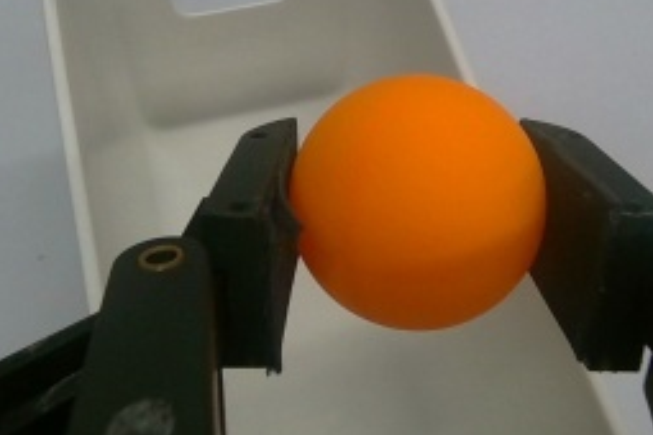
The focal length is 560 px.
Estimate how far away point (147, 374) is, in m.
0.054
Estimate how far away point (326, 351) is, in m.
0.206
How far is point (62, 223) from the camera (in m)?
0.216
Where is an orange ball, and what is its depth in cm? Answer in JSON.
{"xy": [416, 177], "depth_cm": 8.5}
